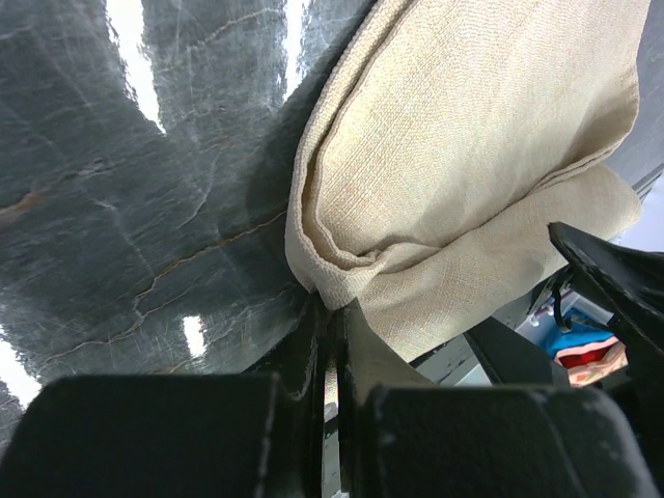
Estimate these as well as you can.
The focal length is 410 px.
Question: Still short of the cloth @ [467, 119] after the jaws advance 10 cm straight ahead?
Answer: No

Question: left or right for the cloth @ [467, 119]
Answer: Right

